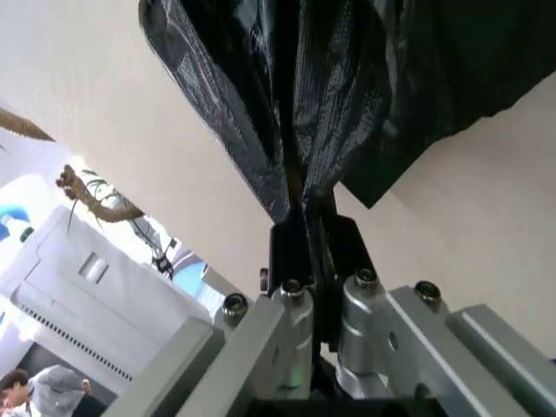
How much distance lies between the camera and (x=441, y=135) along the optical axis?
10.77 inches

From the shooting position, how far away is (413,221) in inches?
14.23

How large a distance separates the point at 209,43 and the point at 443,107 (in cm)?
22.3

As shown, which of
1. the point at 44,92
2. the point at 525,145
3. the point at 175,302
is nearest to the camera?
the point at 525,145

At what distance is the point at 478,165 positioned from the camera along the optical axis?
29.4 cm

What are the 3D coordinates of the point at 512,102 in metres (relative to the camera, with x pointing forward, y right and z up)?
(0.251, 0.214, 0.073)

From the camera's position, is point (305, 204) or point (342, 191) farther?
point (342, 191)

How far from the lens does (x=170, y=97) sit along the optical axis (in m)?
0.39

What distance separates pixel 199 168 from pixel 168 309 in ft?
2.77

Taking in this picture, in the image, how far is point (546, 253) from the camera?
321mm

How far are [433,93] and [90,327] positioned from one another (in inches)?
45.72

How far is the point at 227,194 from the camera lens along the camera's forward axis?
46.2cm

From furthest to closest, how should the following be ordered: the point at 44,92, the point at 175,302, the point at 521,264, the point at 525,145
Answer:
the point at 175,302 → the point at 44,92 → the point at 521,264 → the point at 525,145

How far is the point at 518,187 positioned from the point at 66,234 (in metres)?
1.29

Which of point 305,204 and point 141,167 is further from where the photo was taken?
point 141,167

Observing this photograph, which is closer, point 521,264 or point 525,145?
point 525,145

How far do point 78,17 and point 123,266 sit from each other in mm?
893

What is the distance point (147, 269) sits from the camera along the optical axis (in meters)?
1.16

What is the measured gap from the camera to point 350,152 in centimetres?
11.4

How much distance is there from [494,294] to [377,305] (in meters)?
0.40

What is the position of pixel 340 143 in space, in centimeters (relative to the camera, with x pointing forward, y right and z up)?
(11.3, 2.7, 2.0)

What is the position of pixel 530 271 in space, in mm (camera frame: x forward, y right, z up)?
(341, 314, -56)

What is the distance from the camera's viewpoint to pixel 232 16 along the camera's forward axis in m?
0.12
